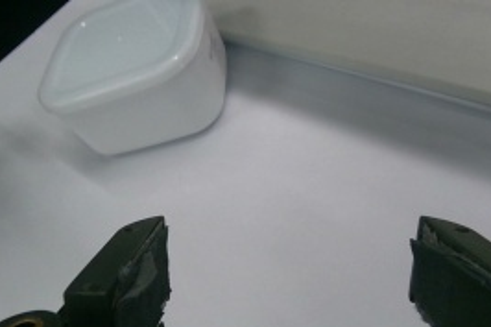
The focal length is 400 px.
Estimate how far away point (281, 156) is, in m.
0.262
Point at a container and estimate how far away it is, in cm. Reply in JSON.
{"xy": [137, 71], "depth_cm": 25.0}
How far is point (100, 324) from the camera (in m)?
0.069
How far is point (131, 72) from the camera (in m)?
0.250
